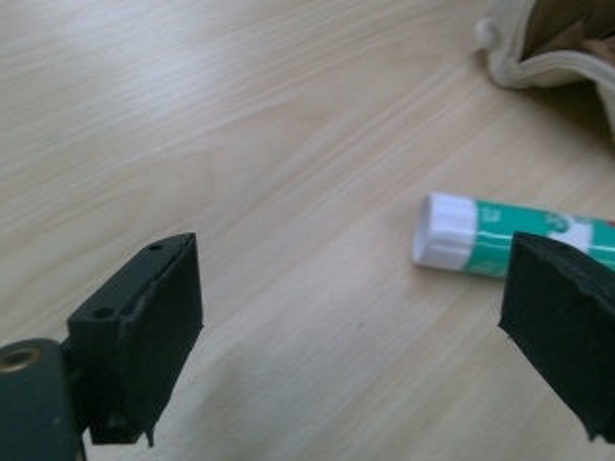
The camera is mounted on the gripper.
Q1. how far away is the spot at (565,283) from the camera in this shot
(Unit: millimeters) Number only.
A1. 75

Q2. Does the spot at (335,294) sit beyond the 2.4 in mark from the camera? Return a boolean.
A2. true

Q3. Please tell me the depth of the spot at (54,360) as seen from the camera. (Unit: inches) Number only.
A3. 2.5

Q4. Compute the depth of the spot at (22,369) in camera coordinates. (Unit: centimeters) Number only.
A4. 6.1

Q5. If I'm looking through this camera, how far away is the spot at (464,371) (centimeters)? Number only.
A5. 13.1

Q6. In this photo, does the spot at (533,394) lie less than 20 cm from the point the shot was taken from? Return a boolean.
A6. true

